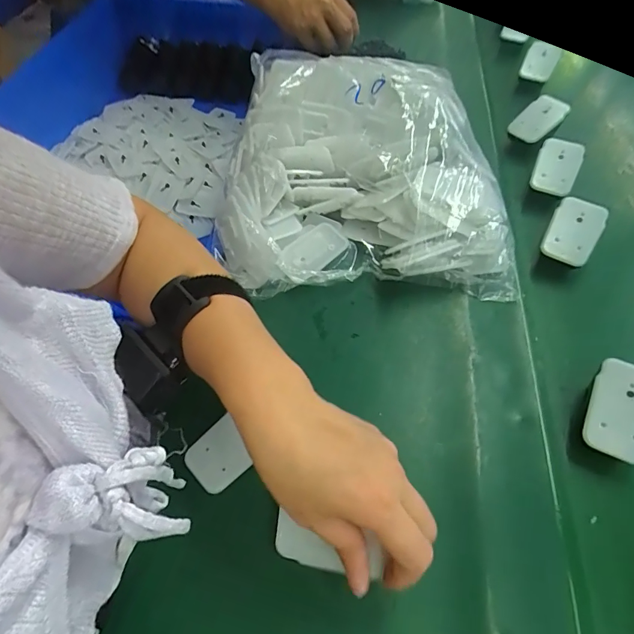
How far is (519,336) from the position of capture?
359mm

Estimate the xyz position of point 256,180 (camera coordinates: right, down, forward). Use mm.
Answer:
(-60, -135, 411)

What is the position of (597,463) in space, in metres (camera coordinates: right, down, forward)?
(0.205, 0.107, 0.303)

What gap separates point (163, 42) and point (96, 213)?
652 mm

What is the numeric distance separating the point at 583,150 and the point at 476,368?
263 millimetres

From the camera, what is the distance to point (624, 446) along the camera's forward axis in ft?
0.94

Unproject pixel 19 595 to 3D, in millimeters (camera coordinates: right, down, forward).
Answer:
(-106, 99, 148)

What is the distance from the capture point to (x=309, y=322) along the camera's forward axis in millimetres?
386

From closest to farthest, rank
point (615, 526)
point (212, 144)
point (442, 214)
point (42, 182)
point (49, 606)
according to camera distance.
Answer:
point (49, 606) → point (42, 182) → point (615, 526) → point (442, 214) → point (212, 144)

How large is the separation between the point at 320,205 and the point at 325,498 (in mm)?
297

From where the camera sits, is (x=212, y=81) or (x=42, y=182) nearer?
(x=42, y=182)

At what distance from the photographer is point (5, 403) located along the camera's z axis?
0.553 feet

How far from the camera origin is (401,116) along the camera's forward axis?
15.73 inches

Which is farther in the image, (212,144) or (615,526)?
(212,144)

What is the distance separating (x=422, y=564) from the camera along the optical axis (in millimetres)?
211

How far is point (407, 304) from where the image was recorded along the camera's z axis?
38.7 cm

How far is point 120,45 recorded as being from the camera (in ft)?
2.39

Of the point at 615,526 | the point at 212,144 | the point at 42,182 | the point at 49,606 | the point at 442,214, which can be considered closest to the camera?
the point at 49,606

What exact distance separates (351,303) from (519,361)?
0.498 feet

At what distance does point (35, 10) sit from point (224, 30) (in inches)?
62.96

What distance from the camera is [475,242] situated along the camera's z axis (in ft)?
1.23

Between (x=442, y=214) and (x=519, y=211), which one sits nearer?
(x=442, y=214)

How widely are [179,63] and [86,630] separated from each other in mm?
830
